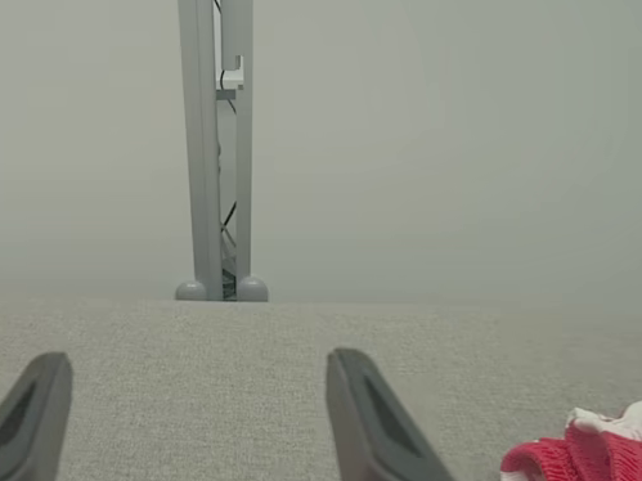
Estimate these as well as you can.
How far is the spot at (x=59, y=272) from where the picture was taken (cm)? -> 76.5 cm, roughly.
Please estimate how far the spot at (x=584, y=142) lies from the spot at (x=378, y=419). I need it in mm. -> roughly 736 mm
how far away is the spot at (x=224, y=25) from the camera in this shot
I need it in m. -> I'd say 0.695 m.
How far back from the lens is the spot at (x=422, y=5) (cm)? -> It's 70.1 cm away.
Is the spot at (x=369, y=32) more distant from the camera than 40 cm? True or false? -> true
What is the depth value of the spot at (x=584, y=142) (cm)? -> The spot at (x=584, y=142) sits about 76.7 cm away.
